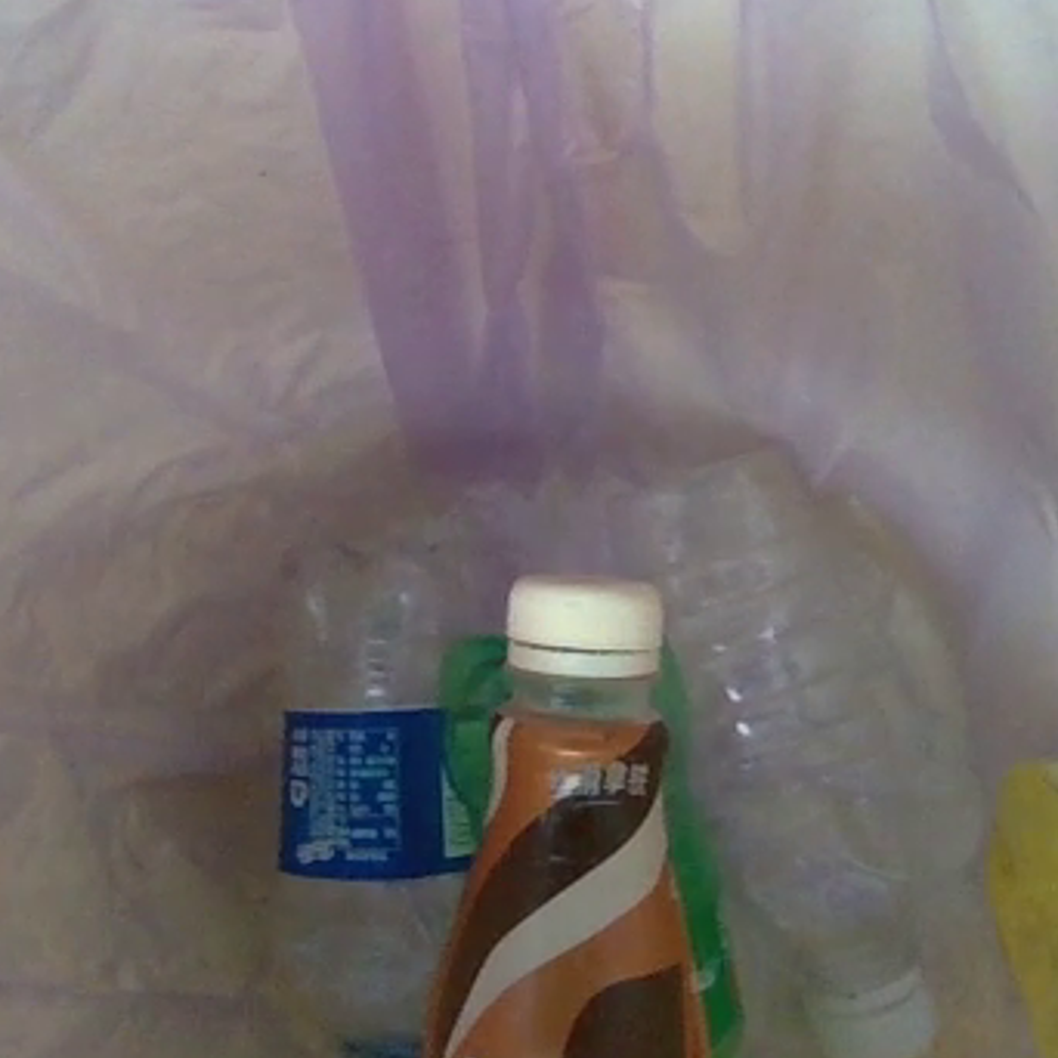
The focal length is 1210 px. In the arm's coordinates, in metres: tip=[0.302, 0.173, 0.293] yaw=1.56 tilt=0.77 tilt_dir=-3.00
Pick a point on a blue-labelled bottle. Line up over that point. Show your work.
Blue-labelled bottle: pixel (360, 781)
Spot straight below the gripper: (600, 792)
Gap right in the image ≈ -0.065 m
Gap up in the image ≈ 0.002 m
Image right, in the arm's axes = (cos(yaw), sin(yaw)) = (cos(1.56), sin(1.56)) = (0.011, 1.000)
Image up, in the arm's axes = (-sin(yaw), cos(yaw)) = (-1.000, 0.011)
Move = gap right × image right + gap up × image up = -0.065 × (0.011, 1.000) + 0.002 × (-1.000, 0.011) = (-0.003, -0.065) m
Target = tip + move = (0.302, 0.173) + (-0.003, -0.065) = (0.299, 0.108) m
Length of the move = √((-0.003)² + (-0.065)²) = 0.065 m
Lined up before moving (within 0.02 m)? 0.065 ≥ 0.02, so no
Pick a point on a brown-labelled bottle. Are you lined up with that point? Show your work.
Brown-labelled bottle: pixel (567, 889)
Spot straight below the gripper: (600, 792)
Gap right in the image ≈ -0.007 m
Gap up in the image ≈ -0.018 m
Image right, in the arm's axes = (cos(yaw), sin(yaw)) = (cos(1.56), sin(1.56)) = (0.011, 1.000)
Image up, in the arm's axes = (-sin(yaw), cos(yaw)) = (-1.000, 0.011)
Move = gap right × image right + gap up × image up = -0.007 × (0.011, 1.000) + (-0.018) × (-1.000, 0.011) = (0.018, -0.007) m
Target = tip + move = (0.302, 0.173) + (0.018, -0.007) = (0.320, 0.166) m
Length of the move = √(0.018² + (-0.007)²) = 0.019 m
Lined up (within 0.02 m)? 0.019 < 0.02, so yes
